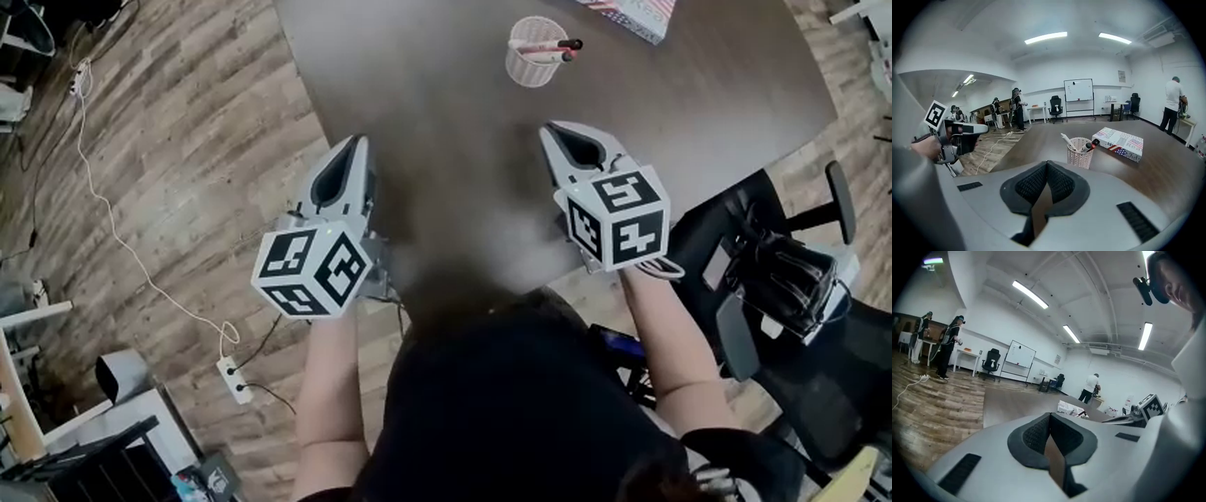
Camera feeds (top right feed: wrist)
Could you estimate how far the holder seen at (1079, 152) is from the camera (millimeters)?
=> Roughly 189 millimeters from the viewpoint.
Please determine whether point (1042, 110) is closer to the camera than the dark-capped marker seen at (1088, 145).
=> No.
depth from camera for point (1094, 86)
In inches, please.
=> That's 105.4 inches.
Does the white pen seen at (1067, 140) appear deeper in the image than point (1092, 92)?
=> No.
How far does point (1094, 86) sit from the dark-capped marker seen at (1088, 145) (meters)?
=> They're about 3.568 meters apart.
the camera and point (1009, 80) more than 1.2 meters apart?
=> Yes.
